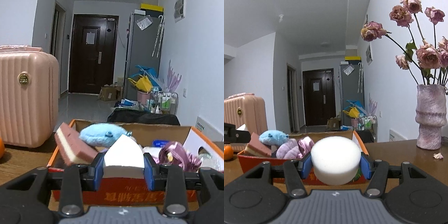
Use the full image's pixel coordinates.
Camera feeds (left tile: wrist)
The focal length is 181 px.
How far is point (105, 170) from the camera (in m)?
0.119
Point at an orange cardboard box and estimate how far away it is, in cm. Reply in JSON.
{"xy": [125, 195], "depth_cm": 26.6}
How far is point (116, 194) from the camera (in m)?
0.264
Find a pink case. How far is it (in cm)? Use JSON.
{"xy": [5, 96], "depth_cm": 35.4}
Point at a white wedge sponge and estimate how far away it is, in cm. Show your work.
Location: (123, 156)
Opposite edges: (104, 156), (143, 156)
Apparent size = 143 − 104 = 39 px
True size ≈ 2.8 cm
Depth = focal length × true size / apparent size = 181 × 2.8 / 39 = 13.0 cm
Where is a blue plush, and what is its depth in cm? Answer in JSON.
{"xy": [101, 134], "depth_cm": 29.7}
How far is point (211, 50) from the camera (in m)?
1.284
